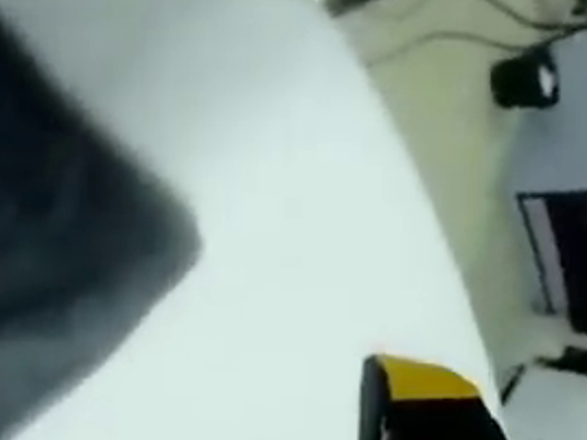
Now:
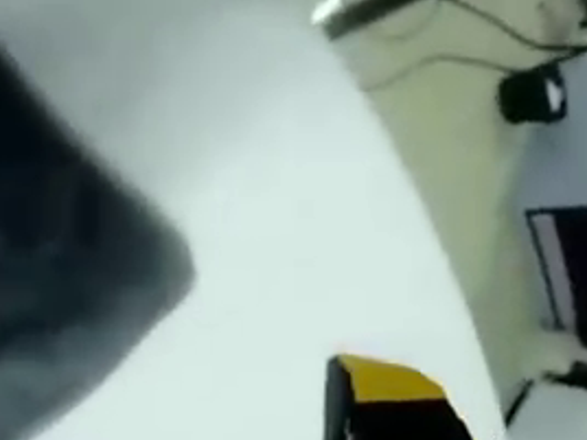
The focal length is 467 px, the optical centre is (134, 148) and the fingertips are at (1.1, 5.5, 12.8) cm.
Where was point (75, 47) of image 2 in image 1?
[82, 18]
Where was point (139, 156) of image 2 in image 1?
[144, 128]
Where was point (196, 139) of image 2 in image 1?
[200, 111]
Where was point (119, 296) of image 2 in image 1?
[129, 267]
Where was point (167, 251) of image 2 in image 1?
[173, 222]
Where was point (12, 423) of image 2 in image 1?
[18, 399]
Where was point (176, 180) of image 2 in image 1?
[181, 152]
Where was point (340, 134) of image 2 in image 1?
[345, 116]
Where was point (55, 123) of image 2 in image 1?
[61, 95]
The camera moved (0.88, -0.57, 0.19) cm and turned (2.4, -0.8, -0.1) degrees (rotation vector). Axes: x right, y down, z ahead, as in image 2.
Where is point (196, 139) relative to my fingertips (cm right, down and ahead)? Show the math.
Match in image 1: (200, 111)
Lens distortion: too large to triangulate
Depth by eye ≈ 30.3 cm
Right of the camera = (x - centre x) × depth / focal length = (196 - 134) × 30.3 / 467 = 4.0 cm
Down from the camera = (y - centre y) × depth / focal length = (139 - 148) × 30.3 / 467 = -0.6 cm
Offset = (right, down, depth) - fingertips = (4.0, -0.6, 30.3) - (1.1, 5.5, 12.8) = (2.9, -6.1, 17.5) cm
Would the fingertips close on that exact spot? no
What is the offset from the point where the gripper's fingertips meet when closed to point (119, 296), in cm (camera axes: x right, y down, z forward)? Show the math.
Match in image 1: (129, 267)
Lens distortion: too large to triangulate
Depth by eye ≈ 27.2 cm
Right of the camera ≈ -0.9 cm
Down from the camera ≈ 8.9 cm
Offset = (right, down, depth) - fingertips = (-0.9, 8.9, 27.2) - (1.1, 5.5, 12.8) = (-2.0, 3.4, 14.4) cm
Would the fingertips close on that exact spot? no
